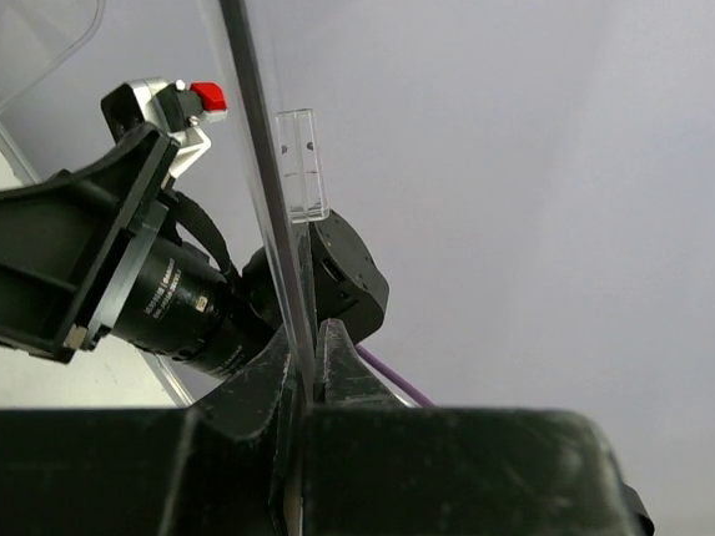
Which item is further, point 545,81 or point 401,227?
point 401,227

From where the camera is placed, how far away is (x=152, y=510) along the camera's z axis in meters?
0.030

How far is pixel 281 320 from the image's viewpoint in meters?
0.248

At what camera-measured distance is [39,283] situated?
0.561 ft

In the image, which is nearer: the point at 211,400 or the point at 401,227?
the point at 211,400

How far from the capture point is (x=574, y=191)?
0.530 m

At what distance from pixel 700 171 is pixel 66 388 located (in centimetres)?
67.7

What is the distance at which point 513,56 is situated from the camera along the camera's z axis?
0.497 metres

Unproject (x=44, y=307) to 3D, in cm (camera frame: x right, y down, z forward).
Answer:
(-11.6, 1.5, 17.4)

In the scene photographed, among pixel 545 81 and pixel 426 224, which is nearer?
pixel 545 81

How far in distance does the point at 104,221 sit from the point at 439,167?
1.349 ft

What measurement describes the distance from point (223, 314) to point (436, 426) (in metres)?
0.231

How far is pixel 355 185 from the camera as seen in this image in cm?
56.1

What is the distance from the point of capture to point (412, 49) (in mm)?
507

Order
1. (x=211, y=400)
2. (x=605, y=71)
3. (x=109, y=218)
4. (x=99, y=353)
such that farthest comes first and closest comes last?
(x=99, y=353), (x=605, y=71), (x=109, y=218), (x=211, y=400)

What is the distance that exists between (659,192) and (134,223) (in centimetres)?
52.3

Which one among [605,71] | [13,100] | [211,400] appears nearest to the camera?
[211,400]

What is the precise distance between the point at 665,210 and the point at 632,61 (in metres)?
0.156

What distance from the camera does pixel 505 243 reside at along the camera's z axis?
1.834ft

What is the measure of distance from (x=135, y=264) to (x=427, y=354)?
46.6 centimetres

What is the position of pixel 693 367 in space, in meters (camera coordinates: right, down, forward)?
(0.387, 0.115, 0.578)

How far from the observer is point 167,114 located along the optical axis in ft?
0.843

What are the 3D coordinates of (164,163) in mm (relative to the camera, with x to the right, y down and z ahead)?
(-81, -44, 201)
